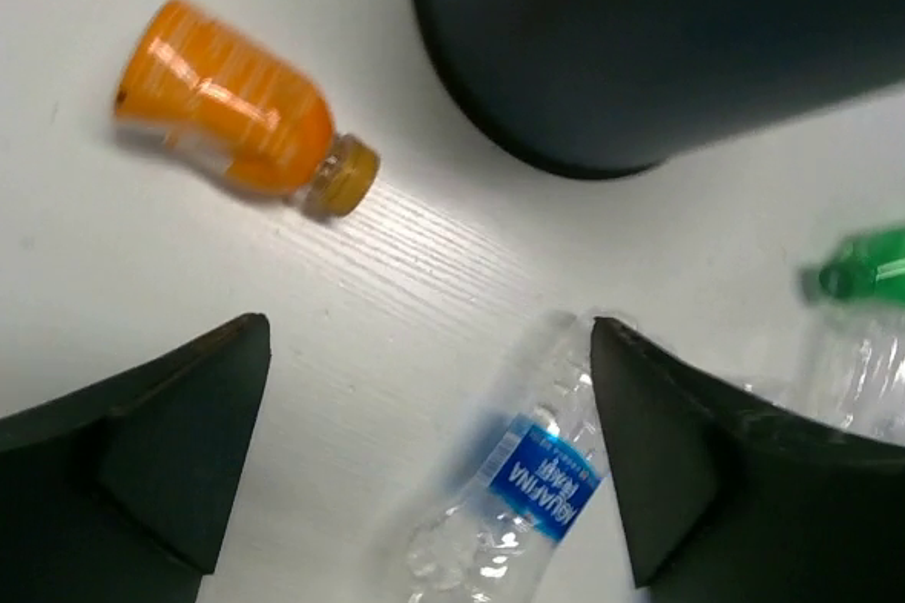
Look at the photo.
<question>Right or left — which way should the gripper go to back away from the green bottle?
A: left
B: right</question>
<answer>A</answer>
<question>For a robot that picked up the green bottle, which way would it carry it to reach the small orange container @ (230,103), left or right in the frame?
A: right
B: left</question>
<answer>B</answer>
<question>In the wrist camera image, which vertical direction is the green bottle from the small orange container @ (230,103)? Pick down or up.
A: up
B: down</question>
<answer>B</answer>
<question>In this wrist-camera image, is the small orange container @ (230,103) farther from the camera than the green bottle or closer to it?
A: farther
B: closer</question>
<answer>B</answer>
